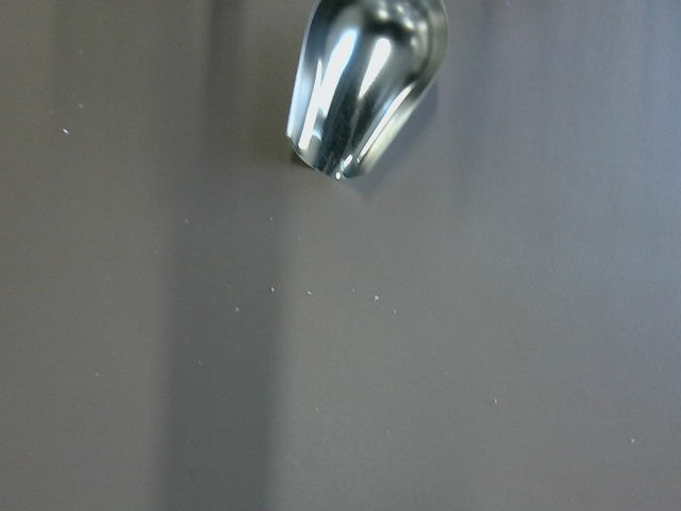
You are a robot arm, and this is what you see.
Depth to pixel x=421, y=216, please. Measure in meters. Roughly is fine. The depth of pixel x=421, y=216 is 0.37 m.
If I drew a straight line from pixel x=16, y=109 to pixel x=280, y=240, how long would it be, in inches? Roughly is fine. The vector from pixel x=16, y=109 to pixel x=280, y=240 has a length of 9 in.
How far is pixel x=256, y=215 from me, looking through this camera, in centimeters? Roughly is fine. Pixel x=256, y=215 appears at a camera distance of 38 cm.
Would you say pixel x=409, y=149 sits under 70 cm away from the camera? yes
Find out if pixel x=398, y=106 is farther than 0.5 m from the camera no
